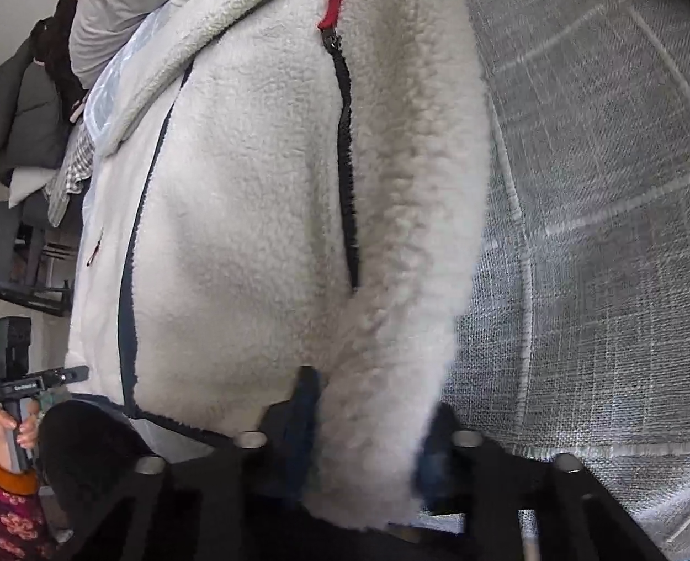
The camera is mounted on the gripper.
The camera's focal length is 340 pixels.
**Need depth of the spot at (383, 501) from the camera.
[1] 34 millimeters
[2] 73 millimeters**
2

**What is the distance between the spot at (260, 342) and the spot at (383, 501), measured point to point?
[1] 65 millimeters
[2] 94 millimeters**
2

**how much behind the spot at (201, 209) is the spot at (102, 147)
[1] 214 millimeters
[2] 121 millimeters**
1

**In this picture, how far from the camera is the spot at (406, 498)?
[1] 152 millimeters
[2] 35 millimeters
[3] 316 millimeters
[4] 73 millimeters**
4

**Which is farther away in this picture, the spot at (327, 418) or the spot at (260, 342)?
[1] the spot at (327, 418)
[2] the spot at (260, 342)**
2

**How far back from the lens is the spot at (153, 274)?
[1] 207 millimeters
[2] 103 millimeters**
1

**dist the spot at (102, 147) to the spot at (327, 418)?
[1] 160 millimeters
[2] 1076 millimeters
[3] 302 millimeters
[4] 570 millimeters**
4

